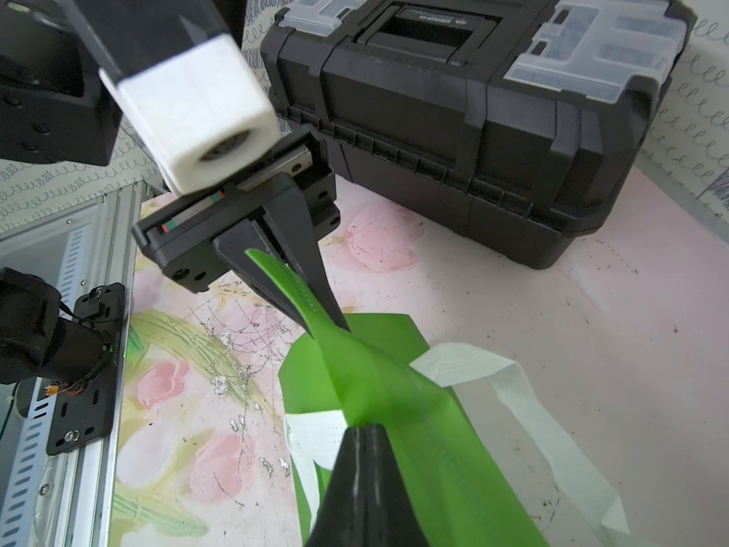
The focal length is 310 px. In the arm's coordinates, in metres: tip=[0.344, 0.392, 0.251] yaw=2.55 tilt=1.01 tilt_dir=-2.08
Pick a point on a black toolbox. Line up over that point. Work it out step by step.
Black toolbox: pixel (482, 109)
Spot straight below the gripper: (394, 458)
Error right in the picture ≈ 0.089 m
Error up in the picture ≈ 0.225 m
Picture right, in the arm's axes = (cos(yaw), sin(yaw)) = (cos(2.55), sin(2.55)) = (-0.830, 0.558)
Picture up, in the arm's axes = (-sin(yaw), cos(yaw)) = (-0.558, -0.830)
Move = error right × picture right + error up × picture up = 0.089 × (-0.830, 0.558) + 0.225 × (-0.558, -0.830) = (-0.199, -0.137) m
Target = tip + move = (0.344, 0.392) + (-0.199, -0.137) = (0.145, 0.255) m
Length of the move = √((-0.199)² + (-0.137)²) = 0.242 m
Lined up already (within 0.02 m)? 0.242 ≥ 0.02, so no
